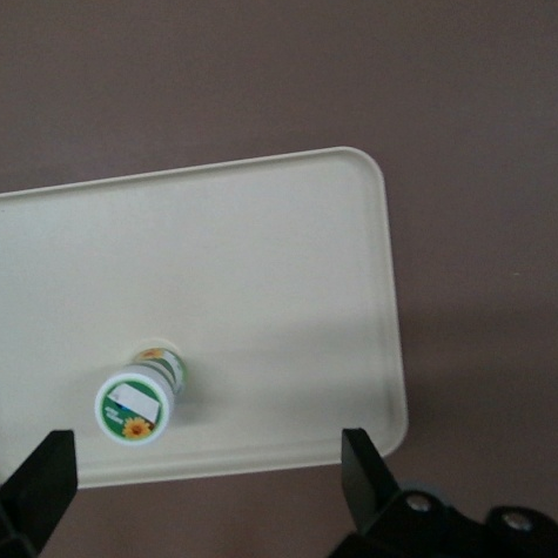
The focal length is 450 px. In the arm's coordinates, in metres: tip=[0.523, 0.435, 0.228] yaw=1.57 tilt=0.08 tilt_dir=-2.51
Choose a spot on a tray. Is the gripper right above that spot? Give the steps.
Tray: pixel (250, 267)
Where the gripper would land: (242, 320)
Gap right in the picture ≈ 0.008 m
Gap up in the picture ≈ 0.046 m
Picture right, in the arm's axes = (cos(yaw), sin(yaw)) = (cos(1.57), sin(1.57)) = (0.001, 1.000)
Picture up, in the arm's axes = (-sin(yaw), cos(yaw)) = (-1.000, 0.001)
Move = gap right × picture right + gap up × picture up = 0.008 × (0.001, 1.000) + 0.046 × (-1.000, 0.001) = (-0.046, 0.008) m
Target = tip + move = (0.523, 0.435) + (-0.046, 0.008) = (0.477, 0.443) m
Length of the move = √((-0.046)² + 0.008²) = 0.047 m
Lined up (within 0.02 m)? 0.047 ≥ 0.02, so no
